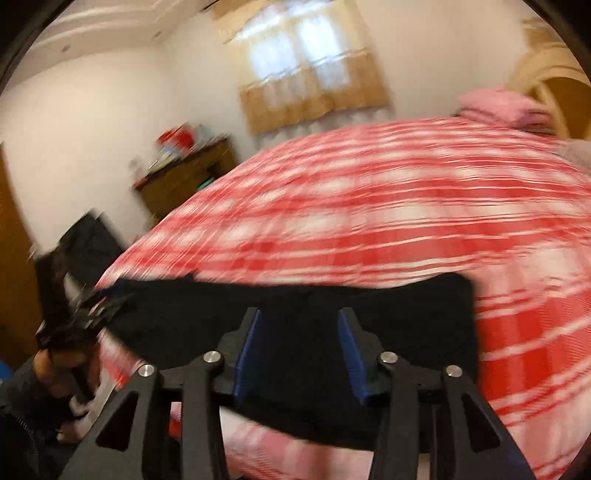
the depth at the spot at (279, 140)? No need to be exact.
=> ~232 centimetres.
What distance is the spot at (191, 86) from the camera at? No need to be exact.
=> ~208 centimetres.
For this photo, is the spot at (283, 342) or the spot at (161, 137) closer to the camera?
=> The spot at (283, 342).
How far into the scene is the spot at (306, 80), counting from the camera? No need to be exact.
=> ~173 centimetres.
Say the depth of the spot at (287, 263). No need to be exact.
=> ~31 centimetres.
Calculate the distance from the spot at (161, 137) to the spot at (283, 342). No need to be exact.
=> ~274 centimetres.
